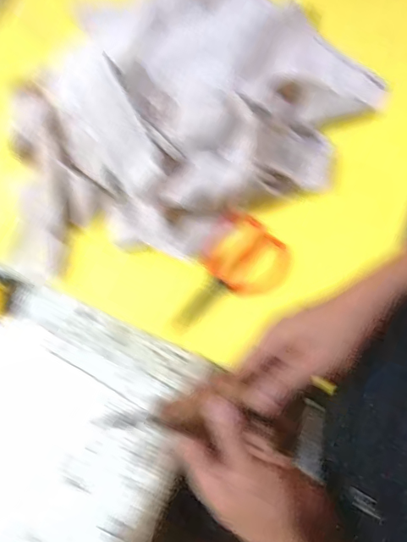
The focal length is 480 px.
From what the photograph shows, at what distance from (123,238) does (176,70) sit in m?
0.248

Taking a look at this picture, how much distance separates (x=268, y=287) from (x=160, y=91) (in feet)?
1.009

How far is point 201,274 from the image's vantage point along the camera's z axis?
662mm

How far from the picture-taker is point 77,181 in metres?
0.662

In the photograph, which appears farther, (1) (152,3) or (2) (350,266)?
(2) (350,266)

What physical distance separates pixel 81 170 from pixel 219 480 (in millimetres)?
457

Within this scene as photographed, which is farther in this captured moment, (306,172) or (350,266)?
(350,266)

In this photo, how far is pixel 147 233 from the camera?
66.8 centimetres

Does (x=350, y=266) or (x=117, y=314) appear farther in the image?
(x=350, y=266)

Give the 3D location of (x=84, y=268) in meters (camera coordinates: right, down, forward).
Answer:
(-0.165, -0.003, 0.680)

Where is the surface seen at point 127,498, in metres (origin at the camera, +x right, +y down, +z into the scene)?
(-0.099, 0.297, 0.639)

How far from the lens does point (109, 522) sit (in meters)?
0.631

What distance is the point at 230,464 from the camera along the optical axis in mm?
364

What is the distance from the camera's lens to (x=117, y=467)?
0.651 meters

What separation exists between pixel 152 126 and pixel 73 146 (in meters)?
0.113

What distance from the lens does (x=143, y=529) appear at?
62.9 centimetres

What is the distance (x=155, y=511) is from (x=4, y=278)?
390 mm

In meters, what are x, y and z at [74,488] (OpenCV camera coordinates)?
(-0.169, 0.286, 0.648)

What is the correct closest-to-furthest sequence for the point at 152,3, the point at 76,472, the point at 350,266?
1. the point at 76,472
2. the point at 152,3
3. the point at 350,266

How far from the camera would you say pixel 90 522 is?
632 millimetres

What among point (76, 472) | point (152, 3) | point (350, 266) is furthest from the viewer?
point (350, 266)

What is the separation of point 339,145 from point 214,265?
0.267m

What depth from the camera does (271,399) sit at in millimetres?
381
